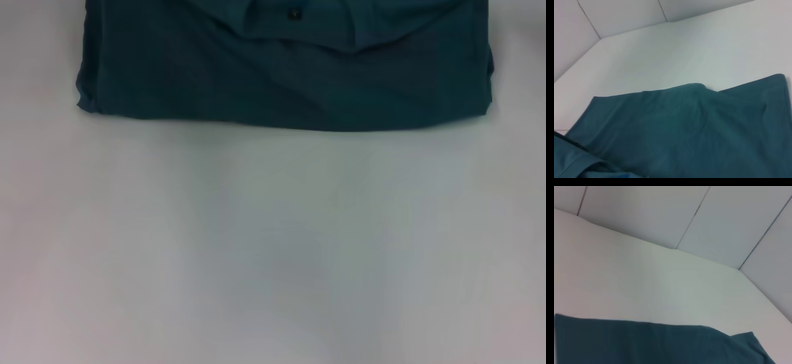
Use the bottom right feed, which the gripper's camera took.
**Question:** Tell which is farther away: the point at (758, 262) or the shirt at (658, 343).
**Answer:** the point at (758, 262)

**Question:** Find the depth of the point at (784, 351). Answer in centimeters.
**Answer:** ~65.8 cm

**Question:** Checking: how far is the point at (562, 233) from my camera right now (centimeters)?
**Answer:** ~60.3 cm

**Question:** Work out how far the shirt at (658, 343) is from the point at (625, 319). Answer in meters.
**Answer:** ~0.080 m

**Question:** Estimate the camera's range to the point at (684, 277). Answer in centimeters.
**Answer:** ~74.5 cm

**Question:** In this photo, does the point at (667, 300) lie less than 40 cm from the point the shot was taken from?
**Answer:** nope

